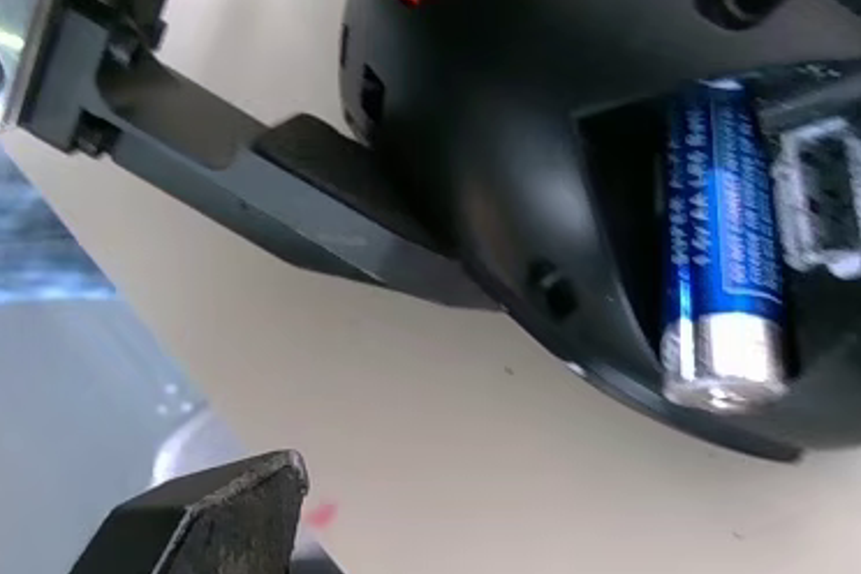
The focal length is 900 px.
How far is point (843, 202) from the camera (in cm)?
10.6
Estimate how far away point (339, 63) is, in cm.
15.0
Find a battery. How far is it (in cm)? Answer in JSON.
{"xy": [716, 244], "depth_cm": 11.1}
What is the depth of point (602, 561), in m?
0.15
